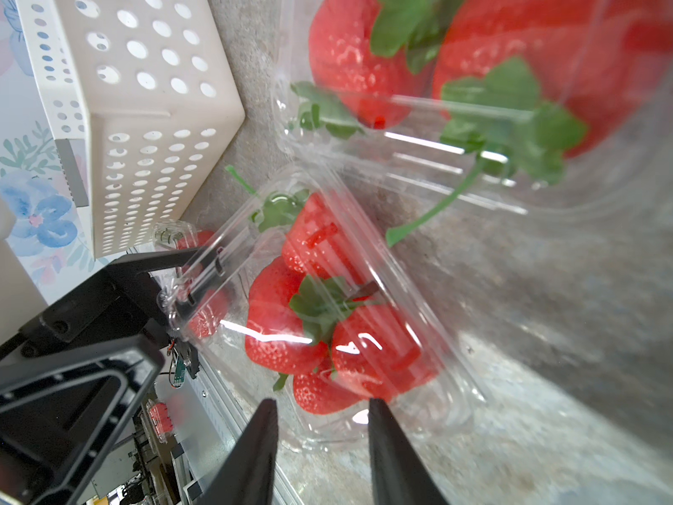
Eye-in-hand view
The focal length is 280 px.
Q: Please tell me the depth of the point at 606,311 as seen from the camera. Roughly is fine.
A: 8 cm
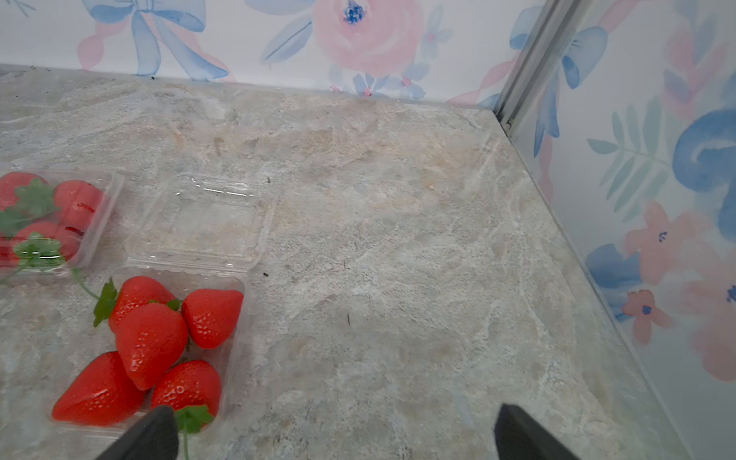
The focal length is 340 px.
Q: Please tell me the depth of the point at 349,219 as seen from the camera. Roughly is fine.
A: 34 cm
